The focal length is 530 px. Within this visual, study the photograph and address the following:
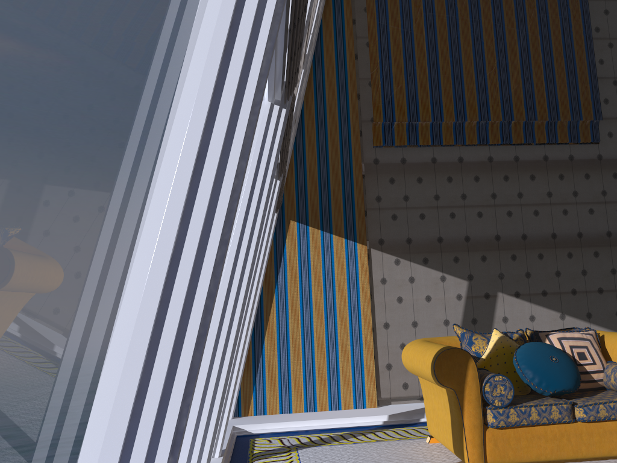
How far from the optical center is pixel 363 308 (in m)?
5.67

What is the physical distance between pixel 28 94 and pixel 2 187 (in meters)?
3.93

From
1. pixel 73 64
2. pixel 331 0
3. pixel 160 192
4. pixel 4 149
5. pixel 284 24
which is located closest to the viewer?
pixel 284 24

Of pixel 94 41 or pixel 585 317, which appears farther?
pixel 94 41

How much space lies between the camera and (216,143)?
1.13 metres

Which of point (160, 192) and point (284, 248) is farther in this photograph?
point (284, 248)

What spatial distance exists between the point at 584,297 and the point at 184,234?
5.87 metres

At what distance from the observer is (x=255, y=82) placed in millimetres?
1168

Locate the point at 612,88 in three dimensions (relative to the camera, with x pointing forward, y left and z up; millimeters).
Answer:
(6343, -3470, 1759)

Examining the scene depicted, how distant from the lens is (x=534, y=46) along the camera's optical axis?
6.16 meters

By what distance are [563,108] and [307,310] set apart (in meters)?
3.69

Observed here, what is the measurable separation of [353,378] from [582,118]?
3.89 m

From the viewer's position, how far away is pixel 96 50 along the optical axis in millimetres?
22214

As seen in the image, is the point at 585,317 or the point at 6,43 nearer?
the point at 585,317

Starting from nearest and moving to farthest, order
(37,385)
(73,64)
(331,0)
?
(331,0)
(37,385)
(73,64)

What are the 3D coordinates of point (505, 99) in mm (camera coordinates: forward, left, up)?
(6028, -2088, 1556)

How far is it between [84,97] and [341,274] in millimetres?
19668

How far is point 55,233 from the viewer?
2010 cm

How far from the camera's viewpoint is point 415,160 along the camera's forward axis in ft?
19.6

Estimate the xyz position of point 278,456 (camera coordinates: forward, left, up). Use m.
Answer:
(4.15, 0.32, -1.70)

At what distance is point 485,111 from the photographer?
5984 millimetres

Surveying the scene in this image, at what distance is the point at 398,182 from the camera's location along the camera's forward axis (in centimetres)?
593

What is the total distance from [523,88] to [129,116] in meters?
18.7
